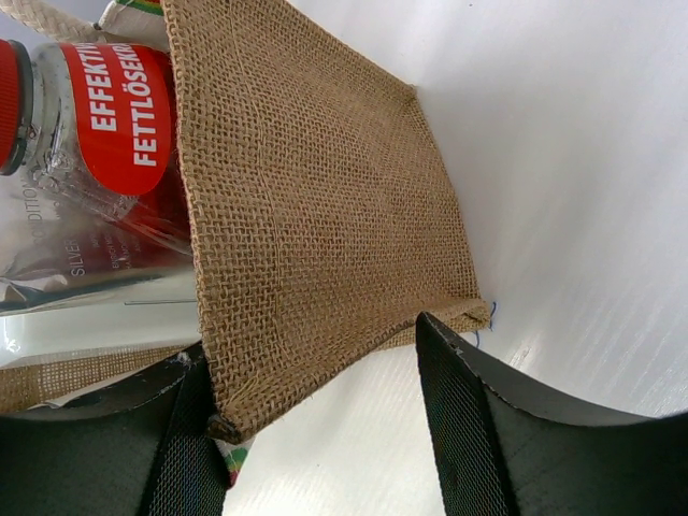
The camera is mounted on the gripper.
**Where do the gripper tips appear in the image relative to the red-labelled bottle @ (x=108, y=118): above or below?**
In the image, the gripper tips are below the red-labelled bottle @ (x=108, y=118).

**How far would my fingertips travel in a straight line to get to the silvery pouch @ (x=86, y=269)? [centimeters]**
Roughly 7.7cm.

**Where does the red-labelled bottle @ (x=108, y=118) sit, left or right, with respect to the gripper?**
Pretty sure it's left.

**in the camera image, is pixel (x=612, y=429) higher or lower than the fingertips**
In the camera image, pixel (x=612, y=429) appears lower than the fingertips.

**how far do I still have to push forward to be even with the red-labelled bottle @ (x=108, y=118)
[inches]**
Roughly 0.5in ahead of the tips.

